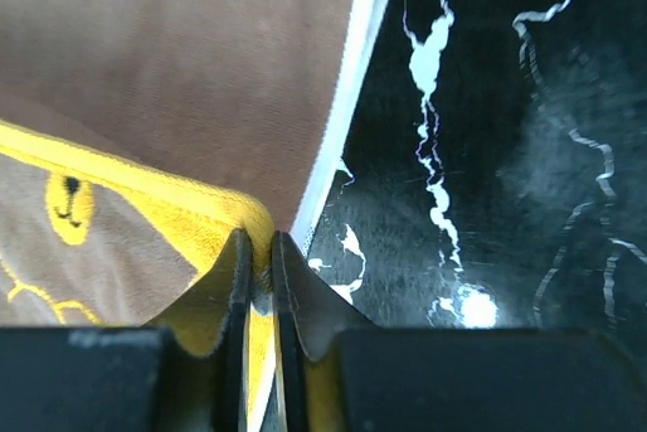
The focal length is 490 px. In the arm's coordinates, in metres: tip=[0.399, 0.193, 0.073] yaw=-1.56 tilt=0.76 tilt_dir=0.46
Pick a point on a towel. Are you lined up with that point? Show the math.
Towel: pixel (116, 59)
Spot straight below the gripper: (262, 243)
Offset right in the image ≈ -0.096 m
Offset up in the image ≈ 0.058 m
Image right, in the arm's axes = (cos(yaw), sin(yaw)) = (cos(-1.56), sin(-1.56)) = (0.011, -1.000)
Image up, in the arm's axes = (-sin(yaw), cos(yaw)) = (1.000, 0.011)
Move = offset right × image right + offset up × image up = -0.096 × (0.011, -1.000) + 0.058 × (1.000, 0.011) = (0.057, 0.097) m
Goal = tip + move = (0.399, 0.193) + (0.057, 0.097) = (0.456, 0.290) m
Distance to move = √(0.057² + 0.097²) = 0.113 m
Lined up (within 0.02 m)? 0.113 ≥ 0.02, so no
